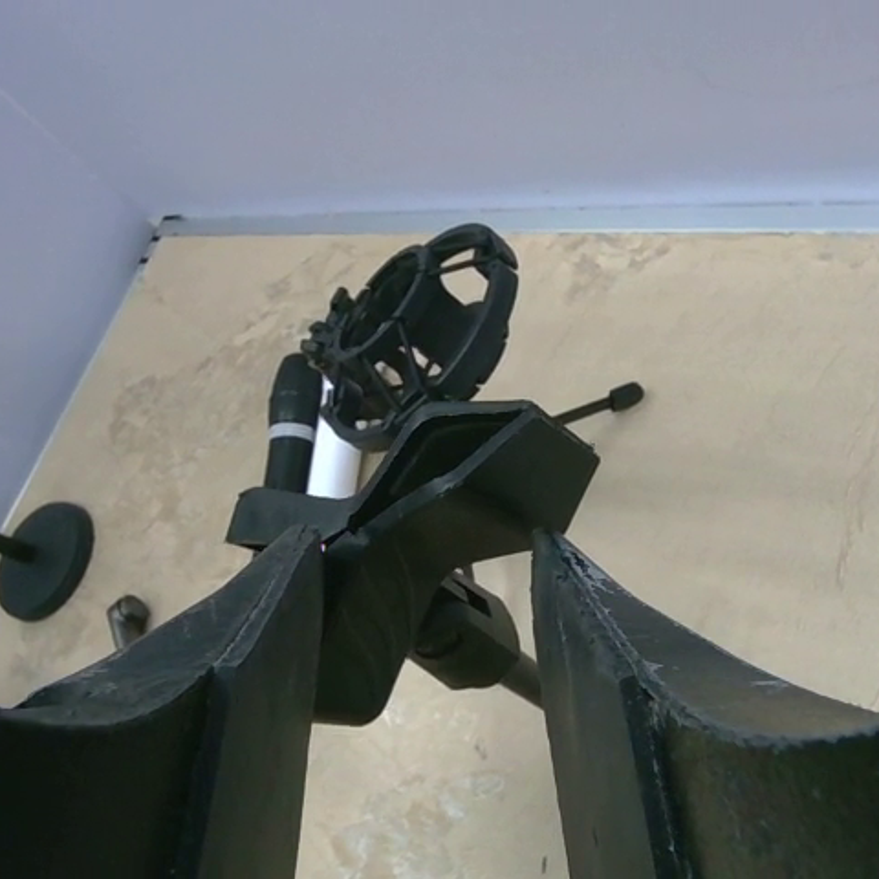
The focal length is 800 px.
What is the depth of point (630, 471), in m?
0.478
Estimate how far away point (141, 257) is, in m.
0.916
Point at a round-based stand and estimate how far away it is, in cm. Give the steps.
Location: (37, 581)
Opposite edges: (17, 617), (73, 504)
Apparent span = √((73 − 17)² + (617 − 504)²) = 126 px
Real span ≈ 10.6 cm
Distance = focal length × real span ÷ apparent span = 800 × 10.6 ÷ 126 = 67.3 cm
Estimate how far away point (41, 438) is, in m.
0.853
